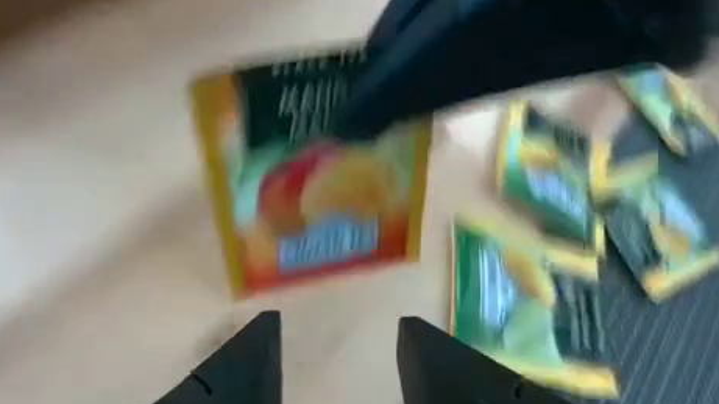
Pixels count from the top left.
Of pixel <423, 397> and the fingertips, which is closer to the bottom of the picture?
pixel <423, 397>
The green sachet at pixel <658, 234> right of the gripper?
yes
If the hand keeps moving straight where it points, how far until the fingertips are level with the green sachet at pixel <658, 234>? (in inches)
5.9 in
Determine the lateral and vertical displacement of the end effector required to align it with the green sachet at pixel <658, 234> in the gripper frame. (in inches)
right: 6.9 in, down: 1.0 in
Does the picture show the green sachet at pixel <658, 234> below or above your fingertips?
above
